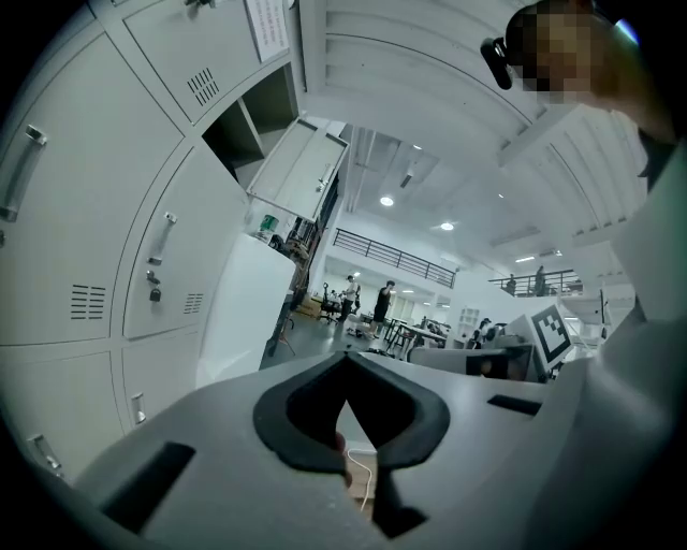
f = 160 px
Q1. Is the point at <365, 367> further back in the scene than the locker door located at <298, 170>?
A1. No

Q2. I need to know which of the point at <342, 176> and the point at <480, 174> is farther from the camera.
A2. The point at <342, 176>

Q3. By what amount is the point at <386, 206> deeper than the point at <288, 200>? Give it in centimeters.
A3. Around 520.0 centimeters

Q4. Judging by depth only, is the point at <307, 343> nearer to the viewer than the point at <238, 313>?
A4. No

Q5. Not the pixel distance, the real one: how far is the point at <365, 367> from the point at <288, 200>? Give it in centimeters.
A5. Around 56.6 centimeters

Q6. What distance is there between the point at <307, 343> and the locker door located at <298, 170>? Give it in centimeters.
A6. Around 250.3 centimeters

